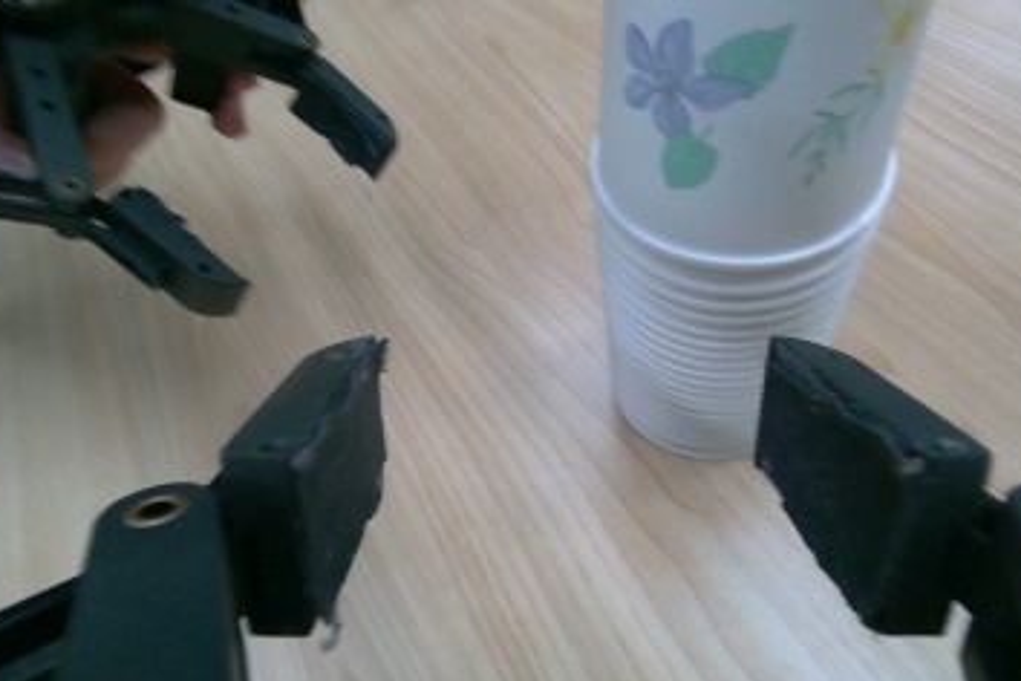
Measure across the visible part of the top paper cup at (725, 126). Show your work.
True span ~ 5.9 cm
Opposite edges: (601, 126), (895, 126)
Span in the image = 895 - 601 = 294 px
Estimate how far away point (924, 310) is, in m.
0.244
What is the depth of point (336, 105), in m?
0.218
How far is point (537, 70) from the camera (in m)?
0.371
